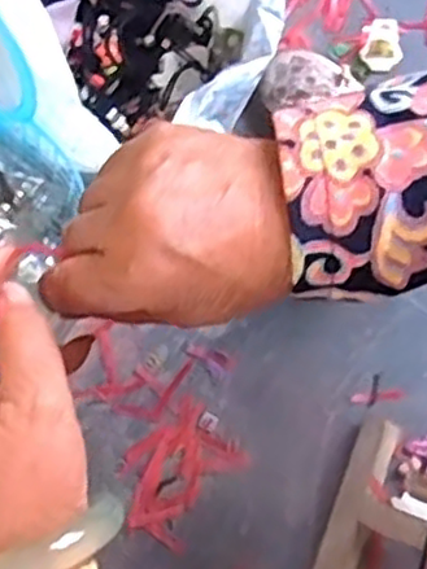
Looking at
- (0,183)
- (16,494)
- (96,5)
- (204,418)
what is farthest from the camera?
(204,418)

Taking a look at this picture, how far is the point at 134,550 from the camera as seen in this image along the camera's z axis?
808 millimetres

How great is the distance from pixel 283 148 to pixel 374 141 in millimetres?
33

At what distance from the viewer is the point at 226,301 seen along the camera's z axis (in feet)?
1.012

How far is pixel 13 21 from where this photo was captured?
50.6cm

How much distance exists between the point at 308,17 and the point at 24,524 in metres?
0.726

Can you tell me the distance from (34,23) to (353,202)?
0.975ft

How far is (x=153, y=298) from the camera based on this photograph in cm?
30.1

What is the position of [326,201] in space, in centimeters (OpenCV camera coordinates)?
(4.1, -3.1, 30.6)

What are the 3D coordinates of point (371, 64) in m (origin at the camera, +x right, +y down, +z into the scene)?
(0.167, -0.234, 0.865)

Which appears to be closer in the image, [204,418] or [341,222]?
[341,222]

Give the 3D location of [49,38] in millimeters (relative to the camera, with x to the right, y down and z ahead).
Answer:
(-105, -159, 509)

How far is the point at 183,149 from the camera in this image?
0.308m

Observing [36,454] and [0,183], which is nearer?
[36,454]

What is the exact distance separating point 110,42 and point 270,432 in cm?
40.8

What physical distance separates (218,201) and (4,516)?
133mm

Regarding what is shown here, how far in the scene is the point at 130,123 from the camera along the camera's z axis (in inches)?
24.26

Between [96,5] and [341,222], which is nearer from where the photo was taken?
[341,222]

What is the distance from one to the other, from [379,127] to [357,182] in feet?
0.081

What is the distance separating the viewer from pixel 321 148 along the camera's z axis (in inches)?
12.20

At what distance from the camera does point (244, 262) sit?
1.000ft

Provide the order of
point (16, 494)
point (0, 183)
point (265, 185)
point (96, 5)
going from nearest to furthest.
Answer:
point (16, 494)
point (265, 185)
point (0, 183)
point (96, 5)

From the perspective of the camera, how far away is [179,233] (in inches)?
11.65
